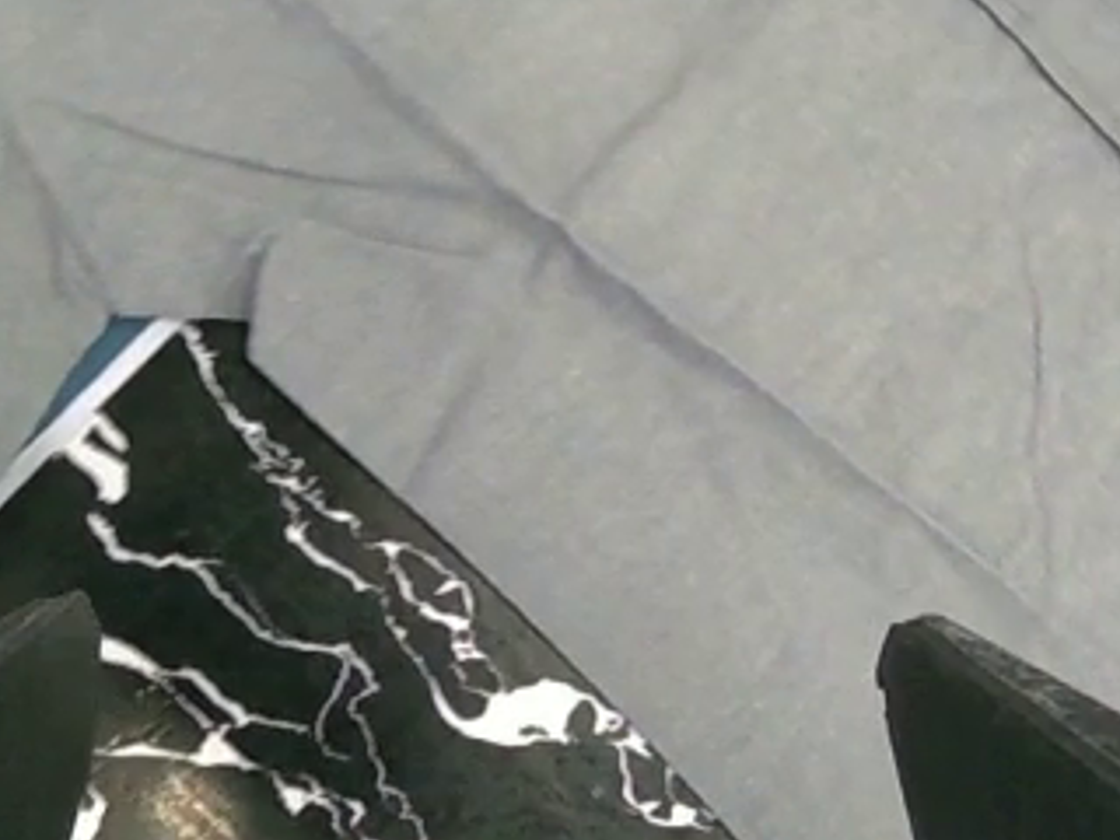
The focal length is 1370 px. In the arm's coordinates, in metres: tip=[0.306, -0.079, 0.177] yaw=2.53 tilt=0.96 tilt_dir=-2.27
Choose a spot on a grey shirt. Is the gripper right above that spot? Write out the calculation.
Grey shirt: at (848, 124)
Spot straight below the gripper: (410, 621)
Offset right in the picture ≈ 0.102 m
Offset up in the picture ≈ 0.121 m
Picture right, in the arm's axes = (cos(yaw), sin(yaw)) = (cos(2.53), sin(2.53)) = (-0.819, 0.574)
Picture up, in the arm's axes = (-sin(yaw), cos(yaw)) = (-0.574, -0.819)
Move = offset right × picture right + offset up × picture up = 0.102 × (-0.819, 0.574) + 0.121 × (-0.574, -0.819) = (-0.153, -0.041) m
New position = tip + move = (0.306, -0.079) + (-0.153, -0.041) = (0.153, -0.120) m
Distance to move = √((-0.153)² + (-0.041)²) = 0.158 m
Lined up (within 0.02 m)? 0.158 ≥ 0.02, so no
